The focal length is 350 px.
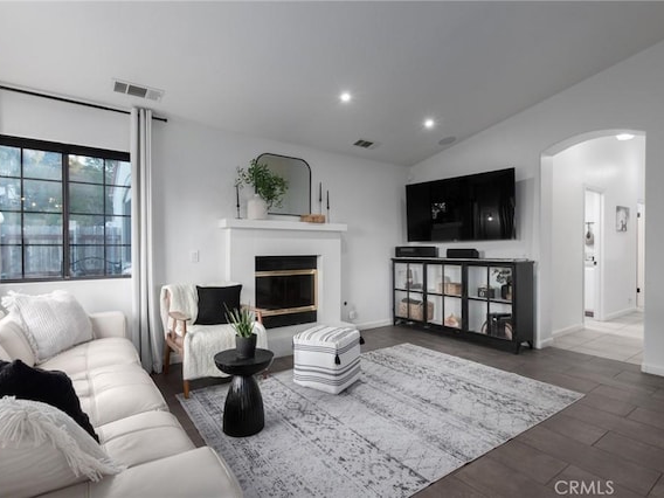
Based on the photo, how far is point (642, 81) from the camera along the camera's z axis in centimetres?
353

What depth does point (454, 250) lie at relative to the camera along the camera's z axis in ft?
16.0

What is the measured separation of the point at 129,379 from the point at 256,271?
2.18 metres

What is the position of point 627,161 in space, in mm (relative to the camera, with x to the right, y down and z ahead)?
(4943, -1462, 6119)

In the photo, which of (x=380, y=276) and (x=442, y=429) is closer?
(x=442, y=429)

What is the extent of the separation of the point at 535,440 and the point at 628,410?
101cm

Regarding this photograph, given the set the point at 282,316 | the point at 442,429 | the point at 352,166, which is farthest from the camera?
the point at 352,166

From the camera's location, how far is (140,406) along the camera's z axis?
70.0 inches

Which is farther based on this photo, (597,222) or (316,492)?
(597,222)

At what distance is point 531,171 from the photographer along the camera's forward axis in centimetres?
439

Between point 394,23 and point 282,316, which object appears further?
point 282,316

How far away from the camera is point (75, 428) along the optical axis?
101cm

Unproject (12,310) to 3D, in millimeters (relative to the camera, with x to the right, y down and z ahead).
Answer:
(-2291, 439, 2440)

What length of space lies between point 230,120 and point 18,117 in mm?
1864

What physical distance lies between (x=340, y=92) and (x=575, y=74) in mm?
2477

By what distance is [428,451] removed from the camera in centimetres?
212

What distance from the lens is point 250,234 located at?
4057mm

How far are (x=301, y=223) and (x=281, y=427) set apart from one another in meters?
2.50

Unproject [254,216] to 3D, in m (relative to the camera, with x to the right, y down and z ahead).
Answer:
(-0.90, -0.37, 4.04)

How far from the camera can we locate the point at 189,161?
3.82m

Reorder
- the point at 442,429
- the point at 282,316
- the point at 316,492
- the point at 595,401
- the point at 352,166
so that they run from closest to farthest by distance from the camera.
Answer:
the point at 316,492 → the point at 442,429 → the point at 595,401 → the point at 282,316 → the point at 352,166

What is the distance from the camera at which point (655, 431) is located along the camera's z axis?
240 centimetres

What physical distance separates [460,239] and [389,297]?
145 centimetres
